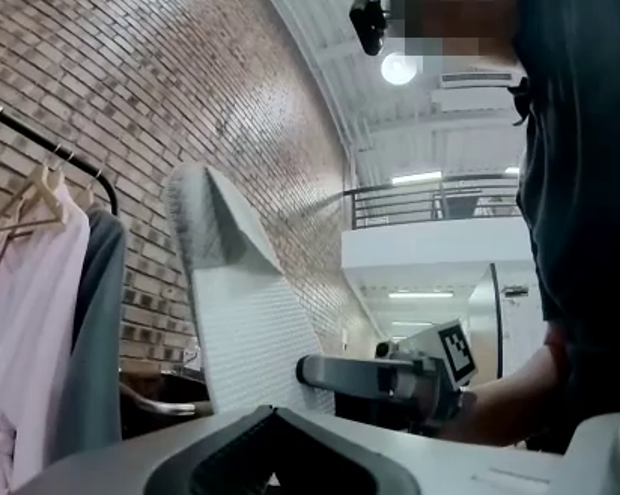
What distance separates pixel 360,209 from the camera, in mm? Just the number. 3868
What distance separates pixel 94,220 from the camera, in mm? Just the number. 280
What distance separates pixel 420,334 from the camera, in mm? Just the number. 213
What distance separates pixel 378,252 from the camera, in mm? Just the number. 3272
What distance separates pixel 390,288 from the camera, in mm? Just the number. 4173
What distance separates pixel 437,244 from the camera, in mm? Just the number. 3014
